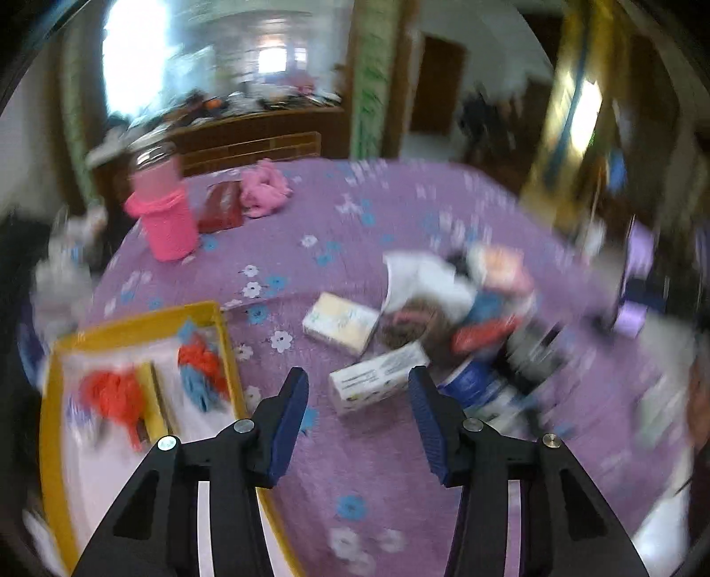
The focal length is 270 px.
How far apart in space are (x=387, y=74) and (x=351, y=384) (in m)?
1.373

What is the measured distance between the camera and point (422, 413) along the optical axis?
0.092 meters

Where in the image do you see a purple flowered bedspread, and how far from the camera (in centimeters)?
[400,212], 43.6 centimeters

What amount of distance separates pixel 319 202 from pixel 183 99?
1.035 m

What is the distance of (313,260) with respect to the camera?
0.330 m

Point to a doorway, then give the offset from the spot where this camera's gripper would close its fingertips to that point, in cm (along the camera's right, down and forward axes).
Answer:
(438, 84), offset (131.7, -368.2, 321.5)

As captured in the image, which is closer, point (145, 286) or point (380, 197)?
point (145, 286)

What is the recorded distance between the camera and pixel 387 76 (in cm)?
96.0

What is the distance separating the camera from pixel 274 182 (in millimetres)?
463

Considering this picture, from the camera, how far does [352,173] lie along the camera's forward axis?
1.791 feet

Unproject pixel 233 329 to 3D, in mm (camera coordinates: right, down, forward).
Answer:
(-124, 26, 252)

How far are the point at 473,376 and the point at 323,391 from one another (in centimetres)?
12.1

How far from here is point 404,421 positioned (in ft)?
0.663

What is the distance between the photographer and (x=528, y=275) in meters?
0.350

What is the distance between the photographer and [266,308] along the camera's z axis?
273mm

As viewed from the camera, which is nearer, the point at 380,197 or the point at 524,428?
the point at 524,428

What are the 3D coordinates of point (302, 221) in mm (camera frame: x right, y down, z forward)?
(-84, -123, 392)

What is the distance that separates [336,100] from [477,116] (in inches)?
89.91

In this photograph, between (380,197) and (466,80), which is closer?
(380,197)
